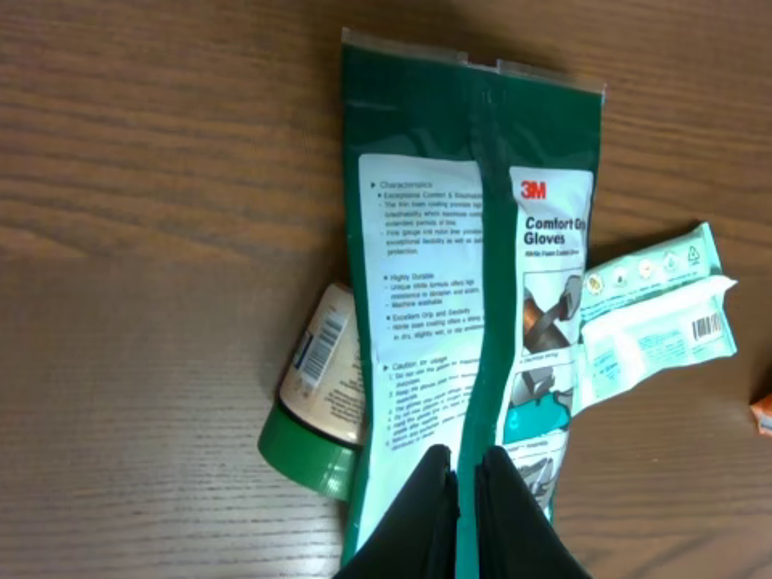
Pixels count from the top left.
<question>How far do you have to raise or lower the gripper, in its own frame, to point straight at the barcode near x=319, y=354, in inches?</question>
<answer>down: 2.0</answer>
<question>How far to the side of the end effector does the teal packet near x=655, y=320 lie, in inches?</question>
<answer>right: 4.5</answer>
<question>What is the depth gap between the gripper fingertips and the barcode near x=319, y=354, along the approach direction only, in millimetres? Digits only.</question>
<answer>116</answer>
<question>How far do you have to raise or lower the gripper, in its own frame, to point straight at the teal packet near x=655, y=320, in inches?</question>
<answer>down: 3.1</answer>
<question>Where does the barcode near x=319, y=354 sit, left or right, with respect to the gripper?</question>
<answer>left</answer>
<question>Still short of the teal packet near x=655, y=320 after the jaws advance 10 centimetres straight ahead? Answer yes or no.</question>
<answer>Yes.</answer>
